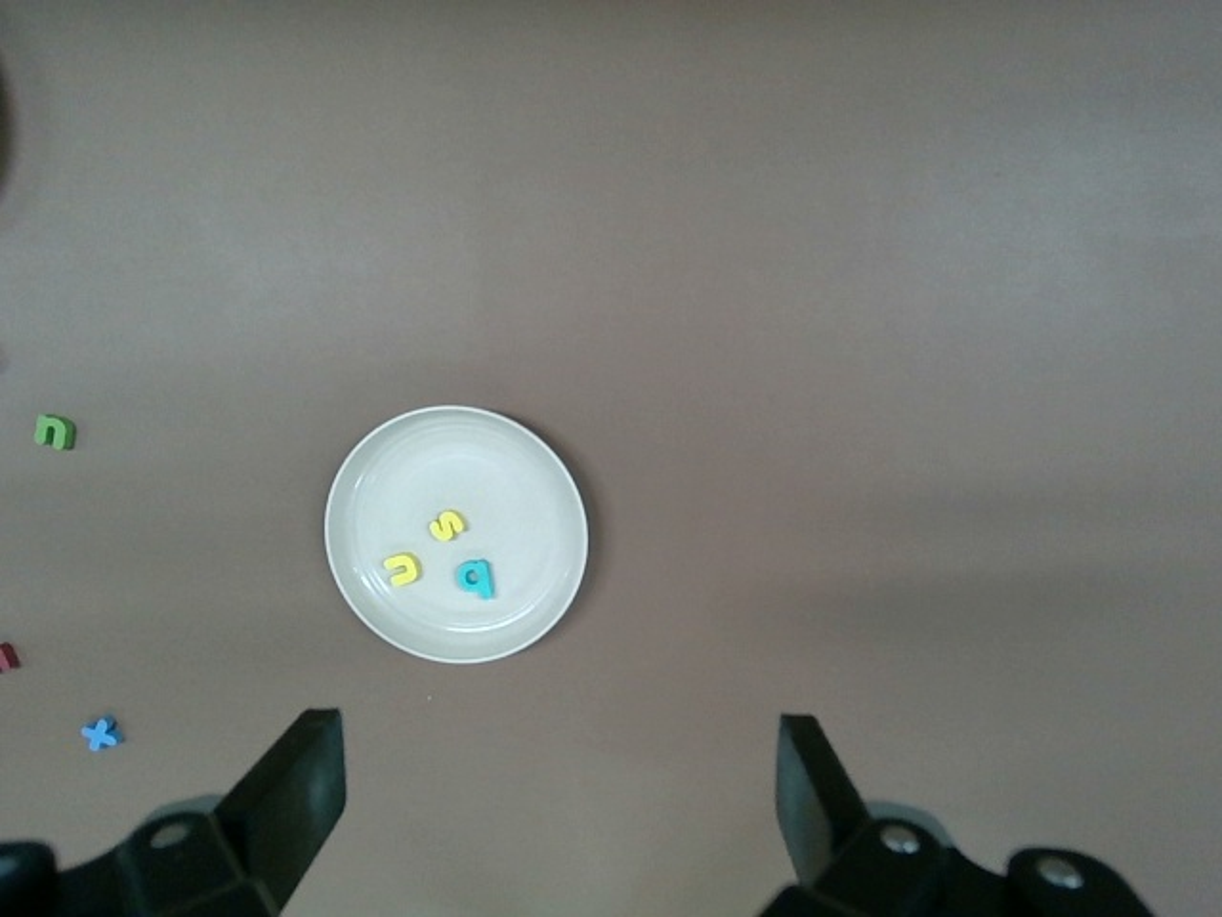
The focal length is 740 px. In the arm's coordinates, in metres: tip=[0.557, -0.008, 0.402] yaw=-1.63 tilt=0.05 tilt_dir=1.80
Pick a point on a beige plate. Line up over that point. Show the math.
Beige plate: at (526, 480)
Going straight down, the gripper lands at: (619, 471)
Offset right in the picture ≈ -0.071 m
Offset up in the picture ≈ -0.005 m
Picture right, in the arm's axes = (cos(yaw), sin(yaw)) = (cos(-1.63), sin(-1.63)) = (-0.059, -0.998)
Picture up, in the arm's axes = (-sin(yaw), cos(yaw)) = (0.998, -0.059)
Move = offset right × picture right + offset up × picture up = -0.071 × (-0.059, -0.998) + (-0.005) × (0.998, -0.059) = (-0.001, 0.071) m
Target = tip + move = (0.557, -0.008) + (-0.001, 0.071) = (0.556, 0.063) m
Length of the move = √((-0.001)² + 0.071²) = 0.071 m
Lined up already (within 0.02 m)? 0.071 ≥ 0.02, so no
